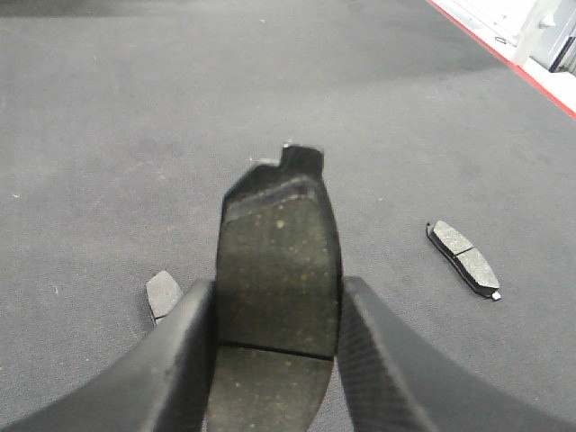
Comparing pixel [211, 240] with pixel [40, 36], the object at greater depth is pixel [40, 36].
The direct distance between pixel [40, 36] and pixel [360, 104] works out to 53.5 cm.
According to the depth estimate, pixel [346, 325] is 11.0 cm from the camera.
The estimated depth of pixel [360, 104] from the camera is 72.8 cm.
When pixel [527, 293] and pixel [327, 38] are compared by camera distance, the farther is pixel [327, 38].
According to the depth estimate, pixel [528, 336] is 46.9 cm from the camera.
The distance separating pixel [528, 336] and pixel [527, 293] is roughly 5.6 cm.
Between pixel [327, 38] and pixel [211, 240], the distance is 55.7 cm.
